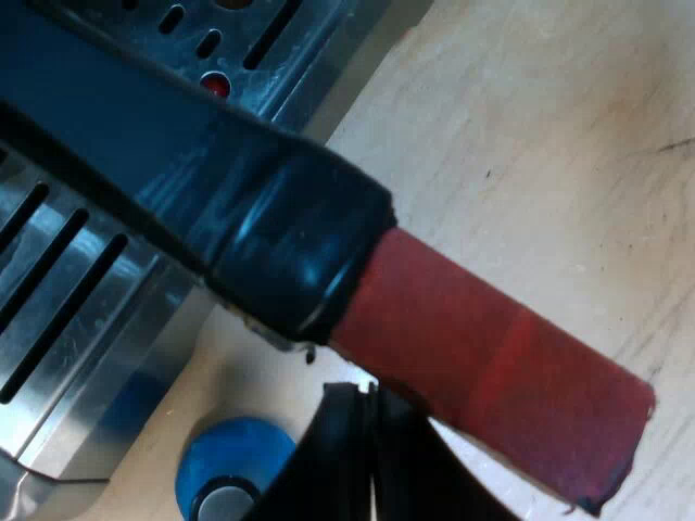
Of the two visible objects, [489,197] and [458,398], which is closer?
[458,398]

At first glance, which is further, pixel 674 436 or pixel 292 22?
pixel 674 436

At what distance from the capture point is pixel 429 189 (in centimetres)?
31.1

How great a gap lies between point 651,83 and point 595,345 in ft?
0.460

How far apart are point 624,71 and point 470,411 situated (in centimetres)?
29.9

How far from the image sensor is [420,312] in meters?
0.096

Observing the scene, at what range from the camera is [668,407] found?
0.308 meters

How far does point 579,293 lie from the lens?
1.024ft

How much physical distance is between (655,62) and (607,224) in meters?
0.093

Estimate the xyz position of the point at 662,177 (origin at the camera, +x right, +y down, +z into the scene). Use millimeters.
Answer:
(153, -50, 330)

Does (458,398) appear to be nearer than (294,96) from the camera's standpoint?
Yes

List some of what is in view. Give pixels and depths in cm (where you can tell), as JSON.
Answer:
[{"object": "blue tamper", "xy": [234, 478], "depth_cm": 25.8}, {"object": "handle", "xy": [261, 228]}, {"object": "wooden table", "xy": [543, 130], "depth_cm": 32.6}, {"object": "drip tray", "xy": [76, 293], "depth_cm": 22.7}]

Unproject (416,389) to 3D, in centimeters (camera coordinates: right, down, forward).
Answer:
(0.9, 1.6, 9.5)

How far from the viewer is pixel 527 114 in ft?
1.070

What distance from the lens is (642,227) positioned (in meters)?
0.324

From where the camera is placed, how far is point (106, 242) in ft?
0.755

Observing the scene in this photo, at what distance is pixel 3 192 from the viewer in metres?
0.229

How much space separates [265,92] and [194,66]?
2.8 centimetres
